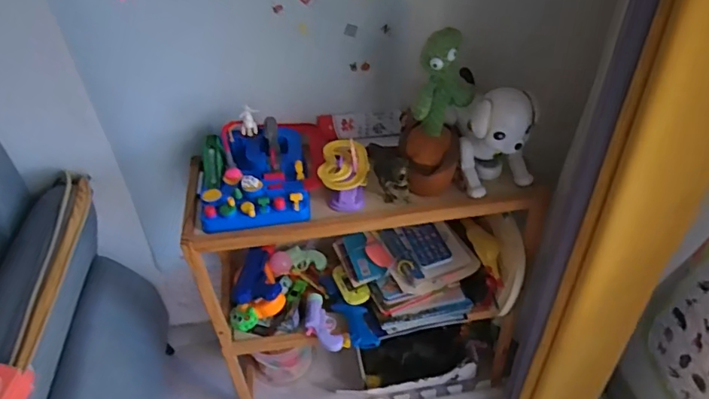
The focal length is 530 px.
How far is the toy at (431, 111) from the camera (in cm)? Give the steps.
Endpoints: (457, 29), (415, 194)
Real span ≈ 29.0 cm
Span in the image = √((457 - 415)² + (194 - 29)²) = 170 px
Depth = focal length · real span / span in the image = 530 · 29.0 / 170 = 90.4 cm
